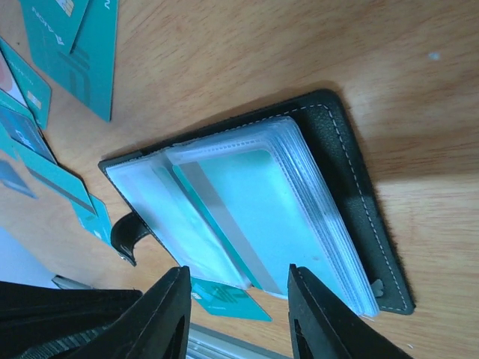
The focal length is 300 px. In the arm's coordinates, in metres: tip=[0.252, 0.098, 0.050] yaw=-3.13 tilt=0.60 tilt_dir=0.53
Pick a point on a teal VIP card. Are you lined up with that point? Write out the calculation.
Teal VIP card: pixel (84, 71)
Where the gripper would land if lowered straight down: (277, 222)
Gap right in the image ≈ -0.109 m
Gap up in the image ≈ 0.034 m
Image right, in the arm's axes = (cos(yaw), sin(yaw)) = (cos(-3.13), sin(-3.13)) = (-1.000, -0.012)
Image up, in the arm's axes = (-sin(yaw), cos(yaw)) = (0.012, -1.000)
Move = gap right × image right + gap up × image up = -0.109 × (-1.000, -0.012) + 0.034 × (0.012, -1.000) = (0.109, -0.033) m
Goal = tip + move = (0.252, 0.098) + (0.109, -0.033) = (0.361, 0.065) m
Length of the move = √(0.109² + (-0.033)²) = 0.114 m
Lined up (within 0.02 m)? 0.114 ≥ 0.02, so no
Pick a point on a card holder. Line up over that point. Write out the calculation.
Card holder: pixel (318, 112)
Where the gripper would land if lowered straight down: (277, 222)
Gap right in the image ≈ 0.005 m
Gap up in the image ≈ 0.045 m
Image right, in the arm's axes = (cos(yaw), sin(yaw)) = (cos(-3.13), sin(-3.13)) = (-1.000, -0.012)
Image up, in the arm's axes = (-sin(yaw), cos(yaw)) = (0.012, -1.000)
Move = gap right × image right + gap up × image up = 0.005 × (-1.000, -0.012) + 0.045 × (0.012, -1.000) = (-0.004, -0.045) m
Goal = tip + move = (0.252, 0.098) + (-0.004, -0.045) = (0.248, 0.053) m
Length of the move = √((-0.004)² + (-0.045)²) = 0.045 m
Lined up already (within 0.02 m)? 0.045 ≥ 0.02, so no
